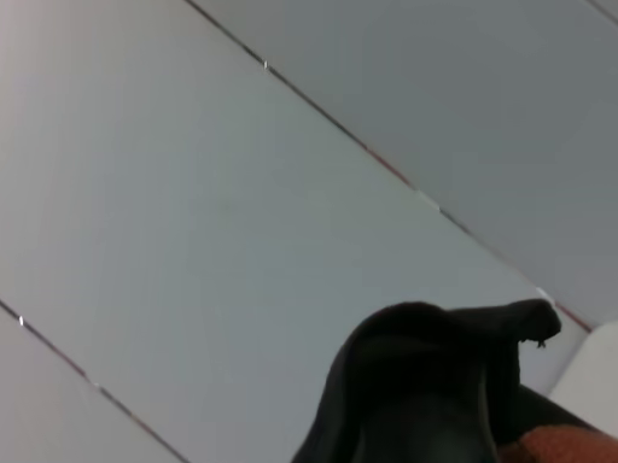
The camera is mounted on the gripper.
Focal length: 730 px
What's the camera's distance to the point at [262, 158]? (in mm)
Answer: approx. 850 mm
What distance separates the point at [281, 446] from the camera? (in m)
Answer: approx. 0.786 m
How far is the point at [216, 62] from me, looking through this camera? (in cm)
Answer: approx. 86.6 cm
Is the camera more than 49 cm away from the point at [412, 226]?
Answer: yes
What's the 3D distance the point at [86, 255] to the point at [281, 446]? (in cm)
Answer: approx. 29.4 cm
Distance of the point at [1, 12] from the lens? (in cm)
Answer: approx. 84.3 cm
